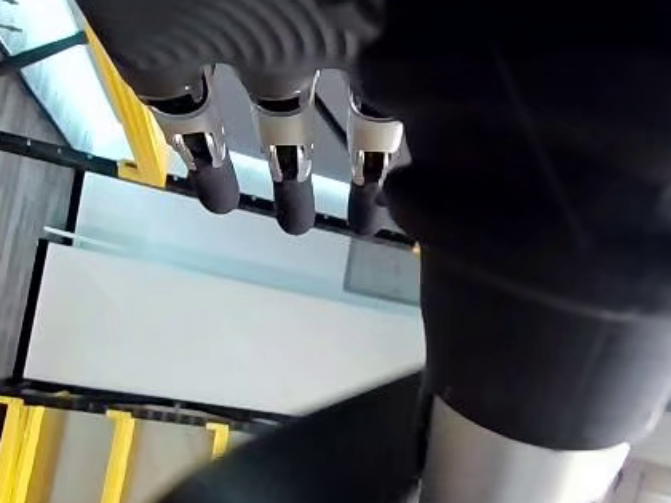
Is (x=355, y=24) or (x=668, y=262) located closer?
(x=668, y=262)

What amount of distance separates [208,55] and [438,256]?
0.047 meters

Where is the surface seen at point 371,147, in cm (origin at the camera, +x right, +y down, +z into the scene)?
(1.1, -2.9, 14.1)

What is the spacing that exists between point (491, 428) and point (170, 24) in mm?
73

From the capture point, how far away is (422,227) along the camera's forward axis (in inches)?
2.39

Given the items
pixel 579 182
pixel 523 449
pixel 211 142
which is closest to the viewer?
pixel 579 182

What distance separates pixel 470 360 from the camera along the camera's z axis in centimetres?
7.0

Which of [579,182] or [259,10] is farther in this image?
[259,10]

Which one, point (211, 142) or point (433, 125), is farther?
point (211, 142)

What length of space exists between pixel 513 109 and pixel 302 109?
0.279 ft

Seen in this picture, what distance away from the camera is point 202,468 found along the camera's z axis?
116 mm

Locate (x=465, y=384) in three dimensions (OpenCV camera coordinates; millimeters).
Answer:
(21, 21, 73)

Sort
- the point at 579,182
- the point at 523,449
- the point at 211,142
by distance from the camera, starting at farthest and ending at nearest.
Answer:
1. the point at 211,142
2. the point at 523,449
3. the point at 579,182

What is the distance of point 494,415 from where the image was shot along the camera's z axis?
70 millimetres

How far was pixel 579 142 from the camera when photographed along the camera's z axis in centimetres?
4.6

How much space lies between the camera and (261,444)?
4.33 inches

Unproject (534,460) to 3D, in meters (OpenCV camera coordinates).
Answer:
(0.030, 0.032, 0.068)

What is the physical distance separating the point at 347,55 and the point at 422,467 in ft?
0.253

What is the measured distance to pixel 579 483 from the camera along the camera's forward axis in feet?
0.226

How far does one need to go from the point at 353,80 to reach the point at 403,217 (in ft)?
0.083

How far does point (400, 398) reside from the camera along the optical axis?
14.0 centimetres

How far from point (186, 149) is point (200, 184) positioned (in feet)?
0.123

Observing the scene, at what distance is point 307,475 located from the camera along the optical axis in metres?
0.100
